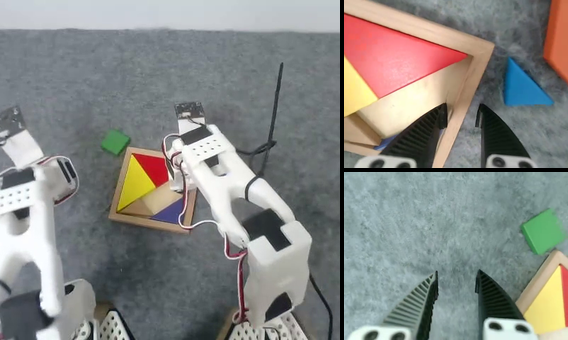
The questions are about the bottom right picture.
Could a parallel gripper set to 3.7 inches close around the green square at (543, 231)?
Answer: Yes.
